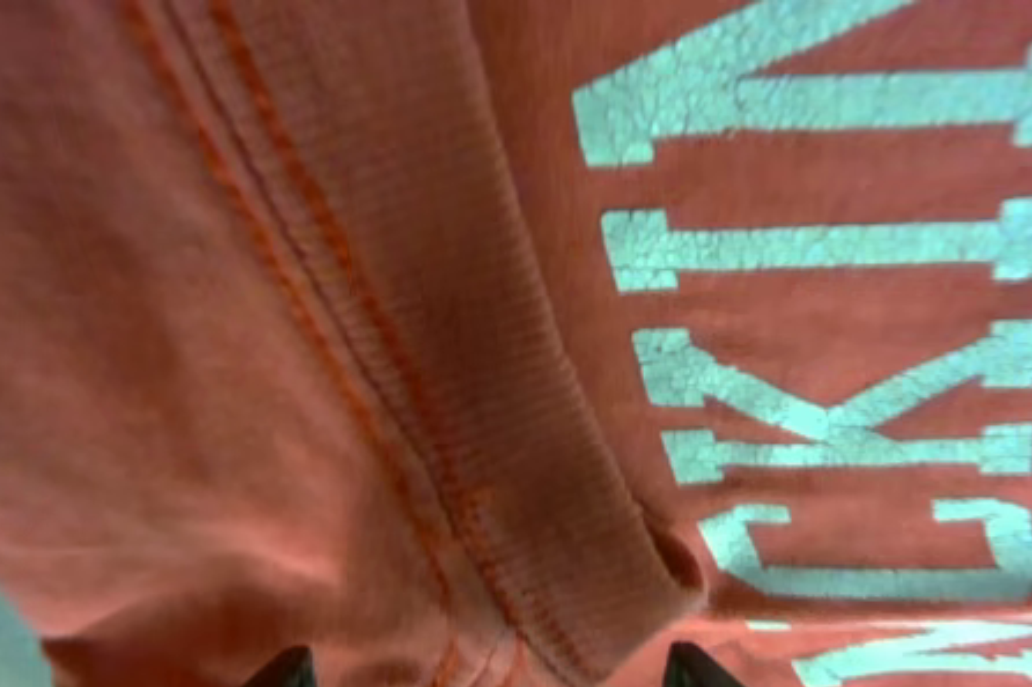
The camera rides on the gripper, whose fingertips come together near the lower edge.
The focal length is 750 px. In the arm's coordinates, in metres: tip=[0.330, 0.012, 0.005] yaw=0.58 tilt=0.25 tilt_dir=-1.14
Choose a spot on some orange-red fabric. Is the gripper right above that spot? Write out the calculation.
Orange-red fabric: at (183, 276)
Spot straight below the gripper: (489, 681)
Error right in the picture ~ -0.030 m
Error up in the picture ~ 0.051 m
Picture right, in the arm's axes = (cos(yaw), sin(yaw)) = (cos(0.58), sin(0.58)) = (0.836, 0.548)
Picture up, in the arm's axes = (-sin(yaw), cos(yaw)) = (-0.548, 0.836)
Move = error right * picture right + error up * picture up = -0.030 * (0.836, 0.548) + 0.051 * (-0.548, 0.836) = (-0.053, 0.026) m
Target = tip + move = (0.330, 0.012) + (-0.053, 0.026) = (0.277, 0.038) m
Length of the move = sqrt((-0.053)**2 + 0.026**2) = 0.059 m
Lined up (within 0.02 m)? 0.059 >= 0.02, so no
